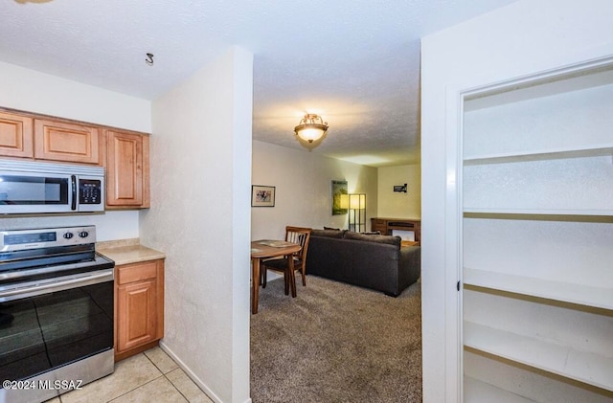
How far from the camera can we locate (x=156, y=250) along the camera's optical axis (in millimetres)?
2475

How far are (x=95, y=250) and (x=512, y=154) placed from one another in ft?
10.2

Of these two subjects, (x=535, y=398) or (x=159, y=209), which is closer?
(x=535, y=398)

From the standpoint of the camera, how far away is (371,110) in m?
2.89

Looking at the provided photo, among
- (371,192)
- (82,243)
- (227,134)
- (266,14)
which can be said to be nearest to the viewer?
(266,14)

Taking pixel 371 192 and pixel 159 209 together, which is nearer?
pixel 159 209

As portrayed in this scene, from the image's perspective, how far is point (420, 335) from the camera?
2.65 metres

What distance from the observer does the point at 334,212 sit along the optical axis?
6.15 m

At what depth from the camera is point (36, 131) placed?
2.02m

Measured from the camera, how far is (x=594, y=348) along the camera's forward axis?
4.39 ft

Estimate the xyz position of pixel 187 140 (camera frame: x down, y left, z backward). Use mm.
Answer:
(-473, 920, -2055)

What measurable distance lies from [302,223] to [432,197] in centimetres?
393

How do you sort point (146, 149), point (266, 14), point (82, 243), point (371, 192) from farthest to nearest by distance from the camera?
point (371, 192), point (146, 149), point (82, 243), point (266, 14)

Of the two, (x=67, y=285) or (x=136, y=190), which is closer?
(x=67, y=285)

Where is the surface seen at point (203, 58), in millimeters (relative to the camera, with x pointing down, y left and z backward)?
(-964, 696, -1800)

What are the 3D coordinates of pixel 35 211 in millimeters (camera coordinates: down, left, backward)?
(69, 1954, -1924)

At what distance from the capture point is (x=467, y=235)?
1669 millimetres

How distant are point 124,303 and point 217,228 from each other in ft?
3.87

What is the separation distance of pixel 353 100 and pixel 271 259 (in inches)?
100

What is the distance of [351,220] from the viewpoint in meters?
6.72

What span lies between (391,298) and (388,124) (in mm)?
2331

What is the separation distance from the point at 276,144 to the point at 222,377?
360cm

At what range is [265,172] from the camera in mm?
4504
